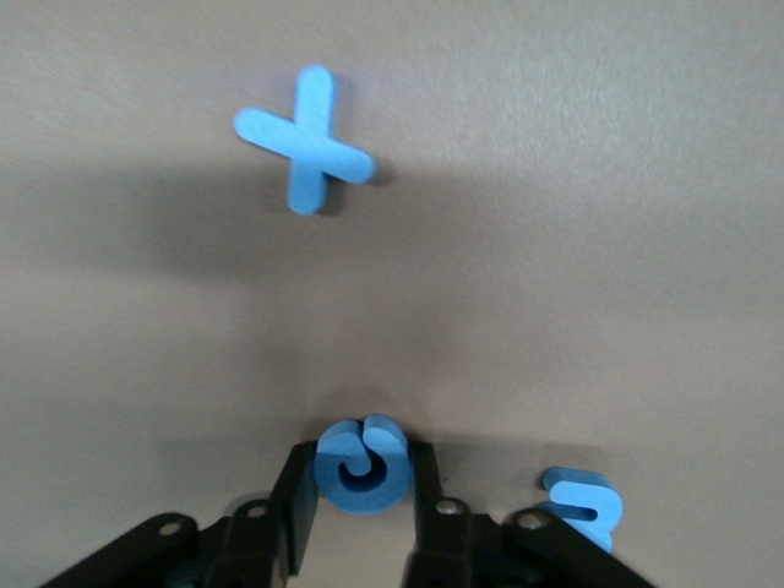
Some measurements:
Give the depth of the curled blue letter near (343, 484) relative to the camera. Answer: 14.6 centimetres.
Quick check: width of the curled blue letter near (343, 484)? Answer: 3.0 centimetres.
